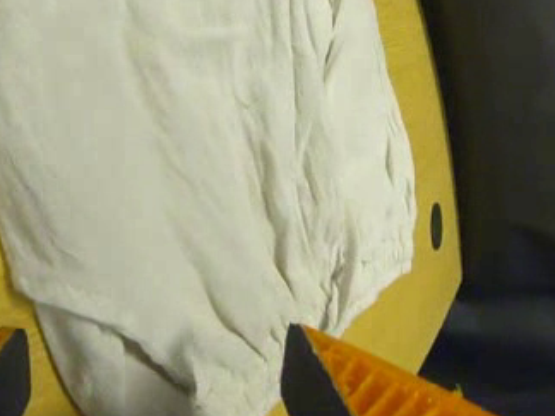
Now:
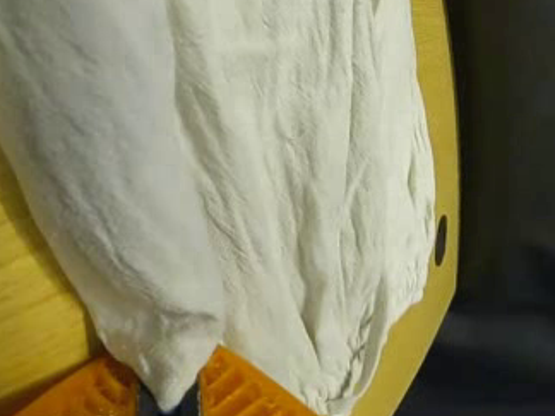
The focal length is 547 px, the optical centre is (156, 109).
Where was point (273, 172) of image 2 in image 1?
[234, 131]
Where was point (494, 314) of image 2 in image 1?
[500, 299]
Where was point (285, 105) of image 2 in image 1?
[241, 79]
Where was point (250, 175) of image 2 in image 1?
[215, 123]
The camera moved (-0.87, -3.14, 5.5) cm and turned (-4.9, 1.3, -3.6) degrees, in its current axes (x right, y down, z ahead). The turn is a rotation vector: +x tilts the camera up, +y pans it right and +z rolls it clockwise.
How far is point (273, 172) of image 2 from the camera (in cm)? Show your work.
Same point in image 1: (234, 131)
Lens distortion: too large to triangulate
Depth ≈ 17.1 cm
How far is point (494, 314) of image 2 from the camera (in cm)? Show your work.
Same point in image 1: (500, 299)
Lens distortion: too large to triangulate
Depth ≈ 59.1 cm
